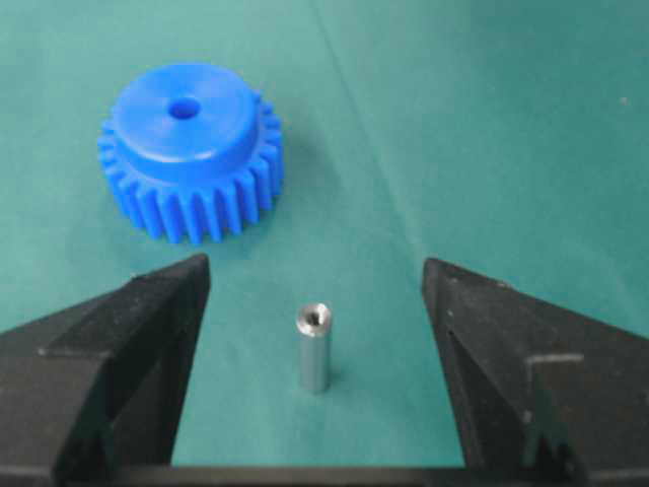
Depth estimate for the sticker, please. I can't spot any sticker.
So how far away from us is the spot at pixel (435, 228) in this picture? About 294 mm.
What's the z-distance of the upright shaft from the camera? About 218 mm.
